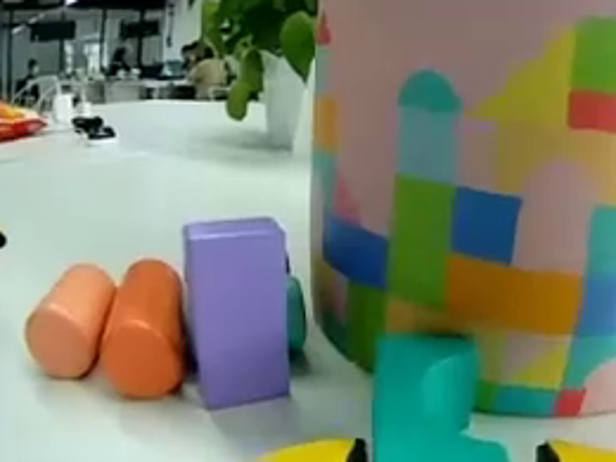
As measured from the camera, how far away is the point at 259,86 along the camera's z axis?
2.219ft

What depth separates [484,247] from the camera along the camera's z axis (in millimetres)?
132

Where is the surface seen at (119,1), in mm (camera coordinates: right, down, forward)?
(-2550, -2807, 5547)

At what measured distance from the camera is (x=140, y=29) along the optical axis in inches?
225.71

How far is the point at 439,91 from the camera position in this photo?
0.129m

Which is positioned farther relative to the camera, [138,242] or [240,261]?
[138,242]

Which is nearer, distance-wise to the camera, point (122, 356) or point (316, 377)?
point (122, 356)

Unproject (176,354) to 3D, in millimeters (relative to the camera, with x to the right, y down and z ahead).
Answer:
(-45, 40, 159)

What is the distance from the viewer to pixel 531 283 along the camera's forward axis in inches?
5.03

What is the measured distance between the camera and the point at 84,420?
0.491 ft

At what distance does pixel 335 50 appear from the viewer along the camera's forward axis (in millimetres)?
166

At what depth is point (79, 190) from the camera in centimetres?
44.4

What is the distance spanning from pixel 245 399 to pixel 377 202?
7.8cm

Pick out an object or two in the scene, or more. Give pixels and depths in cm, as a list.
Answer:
- potted plant (264, 1): 54.1 cm
- teal block (437, 437): 10.4 cm
- pink toy bucket (548, 91): 11.2 cm
- upright purple block (233, 311): 14.9 cm

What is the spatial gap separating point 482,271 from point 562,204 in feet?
0.098

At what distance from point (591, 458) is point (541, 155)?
7.7 cm

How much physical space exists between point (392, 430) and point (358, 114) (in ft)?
0.316

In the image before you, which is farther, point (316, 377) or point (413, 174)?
point (316, 377)
